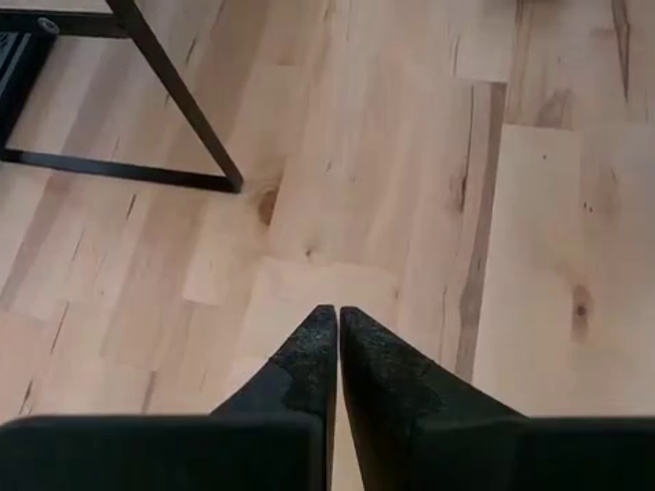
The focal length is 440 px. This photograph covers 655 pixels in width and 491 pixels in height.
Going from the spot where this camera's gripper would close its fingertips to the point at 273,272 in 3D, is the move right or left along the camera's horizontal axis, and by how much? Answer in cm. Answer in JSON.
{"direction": "left", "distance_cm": 3.7}

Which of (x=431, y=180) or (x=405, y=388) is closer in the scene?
(x=405, y=388)

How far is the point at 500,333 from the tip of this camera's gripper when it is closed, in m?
0.165

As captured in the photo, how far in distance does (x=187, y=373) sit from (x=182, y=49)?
24.3 cm

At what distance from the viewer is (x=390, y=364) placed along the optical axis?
0.244ft

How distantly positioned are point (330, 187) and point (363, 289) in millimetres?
70

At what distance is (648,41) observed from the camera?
11.52 inches

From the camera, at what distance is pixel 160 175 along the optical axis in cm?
30.2

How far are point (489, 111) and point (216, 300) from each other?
211mm

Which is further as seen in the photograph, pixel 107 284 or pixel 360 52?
pixel 360 52

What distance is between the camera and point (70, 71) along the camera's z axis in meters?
0.344

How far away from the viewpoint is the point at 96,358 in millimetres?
265

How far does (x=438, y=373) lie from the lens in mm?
72

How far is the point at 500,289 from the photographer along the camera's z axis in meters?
0.252

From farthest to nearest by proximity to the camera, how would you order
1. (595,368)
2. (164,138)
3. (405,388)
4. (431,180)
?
(164,138)
(431,180)
(595,368)
(405,388)

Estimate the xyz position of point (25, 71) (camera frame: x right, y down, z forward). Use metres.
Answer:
(-0.243, -0.140, 0.338)

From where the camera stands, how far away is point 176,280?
0.903ft

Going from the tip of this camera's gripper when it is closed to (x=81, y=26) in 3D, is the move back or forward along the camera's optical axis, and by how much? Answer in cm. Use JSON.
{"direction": "forward", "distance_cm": 5.6}

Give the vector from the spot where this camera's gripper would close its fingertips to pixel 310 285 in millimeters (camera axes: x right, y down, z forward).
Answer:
(-14, 4, 155)

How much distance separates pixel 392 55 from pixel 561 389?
0.768 feet

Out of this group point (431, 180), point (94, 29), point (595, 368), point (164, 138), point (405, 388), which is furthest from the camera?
point (164, 138)

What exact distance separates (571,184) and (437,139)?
0.082m

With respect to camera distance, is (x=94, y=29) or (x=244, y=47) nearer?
(x=94, y=29)

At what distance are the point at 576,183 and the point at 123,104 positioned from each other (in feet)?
1.033

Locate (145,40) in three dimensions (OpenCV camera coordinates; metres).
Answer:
(-0.073, -0.082, 0.172)

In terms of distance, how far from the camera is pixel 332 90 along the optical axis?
1.010ft

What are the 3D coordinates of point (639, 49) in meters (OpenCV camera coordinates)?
(0.197, -0.124, 0.291)
